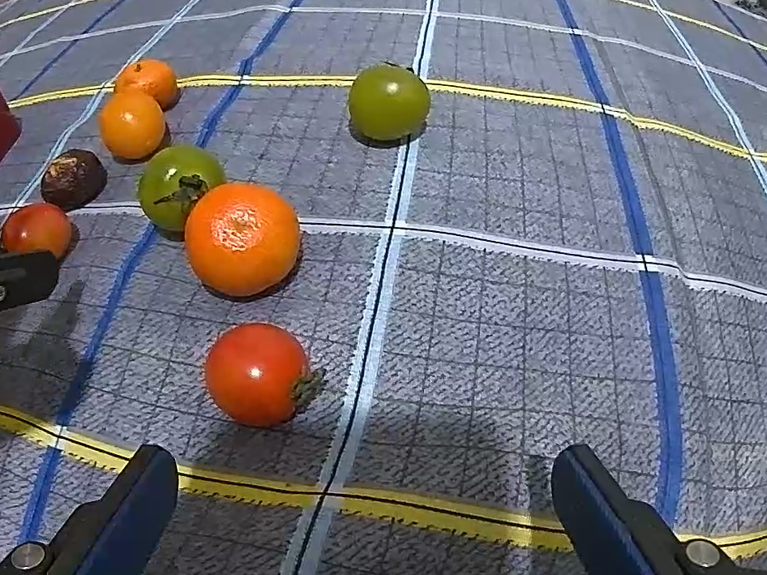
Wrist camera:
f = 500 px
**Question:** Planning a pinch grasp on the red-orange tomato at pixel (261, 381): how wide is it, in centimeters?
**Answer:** about 3.0 centimeters

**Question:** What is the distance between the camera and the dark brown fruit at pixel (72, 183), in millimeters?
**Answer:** about 208 millimeters

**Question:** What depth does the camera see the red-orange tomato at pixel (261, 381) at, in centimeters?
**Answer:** about 13.9 centimeters

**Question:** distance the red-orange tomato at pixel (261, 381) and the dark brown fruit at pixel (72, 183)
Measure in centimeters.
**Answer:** about 15.6 centimeters

